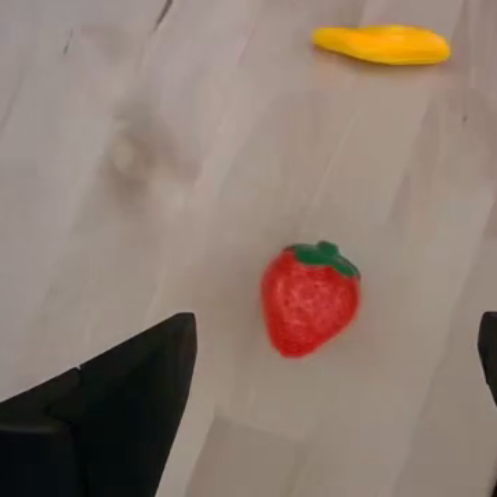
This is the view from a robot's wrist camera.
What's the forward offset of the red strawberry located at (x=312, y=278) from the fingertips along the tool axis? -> 65 mm
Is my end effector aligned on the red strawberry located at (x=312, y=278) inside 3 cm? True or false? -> true
